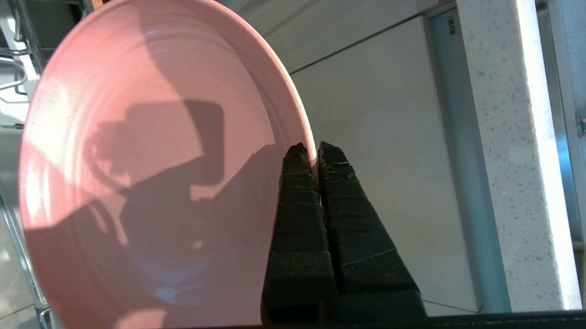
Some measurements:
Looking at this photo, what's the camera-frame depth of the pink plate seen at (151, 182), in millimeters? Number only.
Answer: 191
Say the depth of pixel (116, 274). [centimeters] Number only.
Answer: 19.3
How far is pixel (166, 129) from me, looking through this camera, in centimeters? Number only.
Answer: 18.5
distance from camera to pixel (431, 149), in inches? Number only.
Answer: 11.3
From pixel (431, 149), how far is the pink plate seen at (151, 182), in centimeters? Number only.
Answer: 24.7
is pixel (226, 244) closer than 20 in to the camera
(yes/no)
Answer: Yes.
